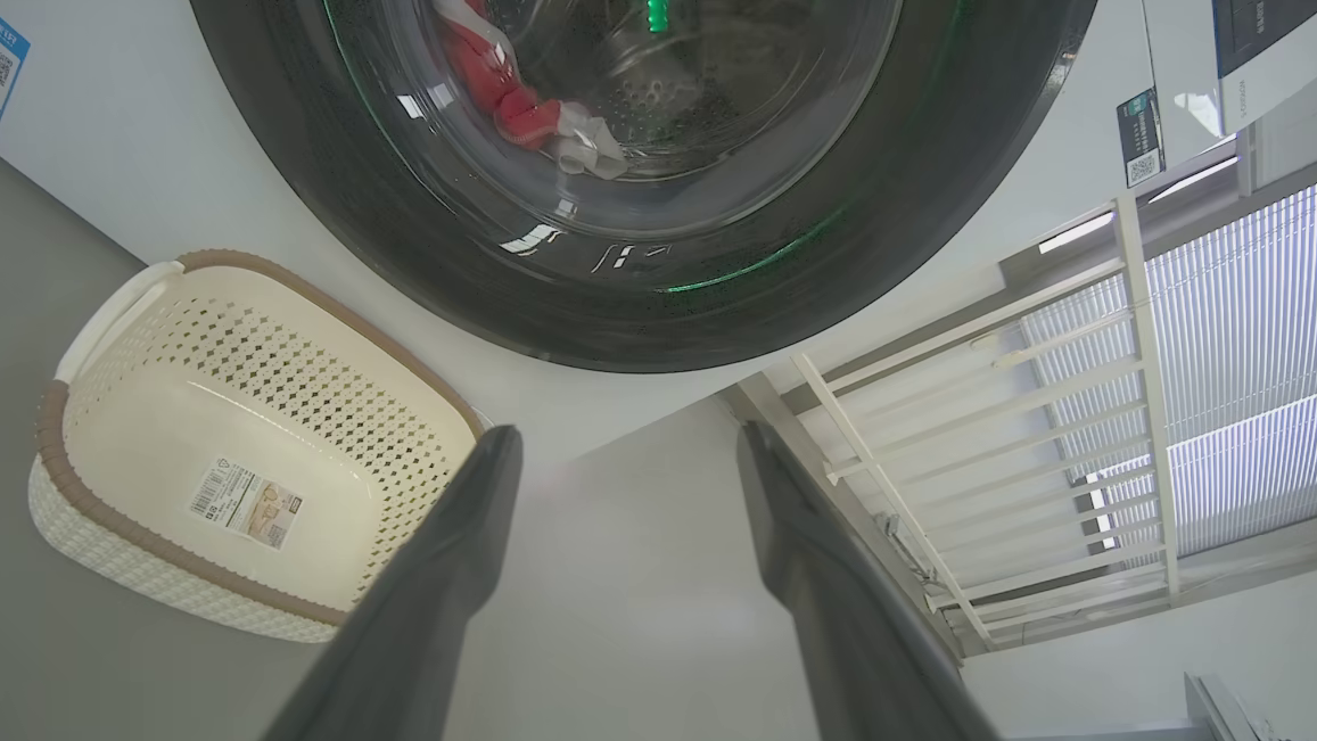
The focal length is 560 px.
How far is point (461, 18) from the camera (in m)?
0.391
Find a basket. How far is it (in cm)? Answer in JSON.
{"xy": [256, 439], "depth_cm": 50.3}
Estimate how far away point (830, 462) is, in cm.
193.2
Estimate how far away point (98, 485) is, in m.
0.390
